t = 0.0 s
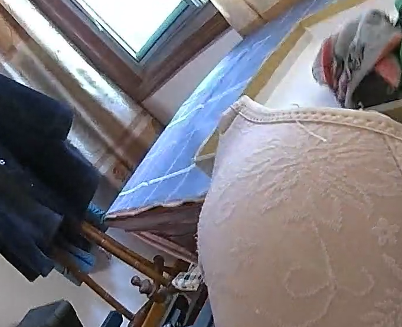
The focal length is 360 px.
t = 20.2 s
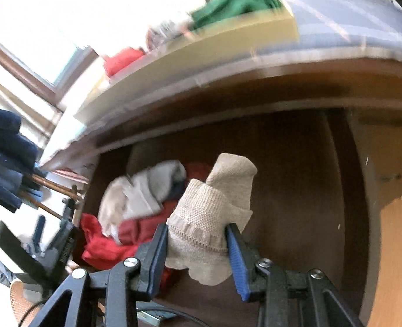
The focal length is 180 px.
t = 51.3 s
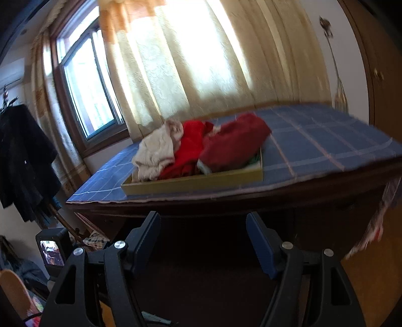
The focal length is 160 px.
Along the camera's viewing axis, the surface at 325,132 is 0.311 meters out.
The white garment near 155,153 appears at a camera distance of 0.292 meters.
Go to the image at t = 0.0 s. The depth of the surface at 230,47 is 1.057 meters.
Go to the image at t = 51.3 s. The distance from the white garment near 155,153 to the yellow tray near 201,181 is 0.109 meters.
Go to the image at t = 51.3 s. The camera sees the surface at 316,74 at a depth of 0.472 meters.
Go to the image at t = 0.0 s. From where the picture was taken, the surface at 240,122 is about 0.106 meters away.
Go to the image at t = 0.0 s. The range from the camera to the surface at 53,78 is 1.543 meters.
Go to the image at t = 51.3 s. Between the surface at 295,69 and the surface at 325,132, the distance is 0.418 meters.
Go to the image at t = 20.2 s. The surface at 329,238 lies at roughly 0.157 meters from the camera.
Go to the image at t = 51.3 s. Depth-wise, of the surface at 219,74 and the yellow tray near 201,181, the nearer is the yellow tray near 201,181.
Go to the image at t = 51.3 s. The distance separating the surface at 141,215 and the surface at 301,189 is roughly 0.347 meters.
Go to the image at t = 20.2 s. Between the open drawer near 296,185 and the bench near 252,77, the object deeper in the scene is the open drawer.
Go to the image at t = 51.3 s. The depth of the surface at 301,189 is 0.208 meters.
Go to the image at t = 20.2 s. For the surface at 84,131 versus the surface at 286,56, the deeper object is the surface at 84,131.
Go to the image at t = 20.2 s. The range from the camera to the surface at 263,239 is 0.195 meters.
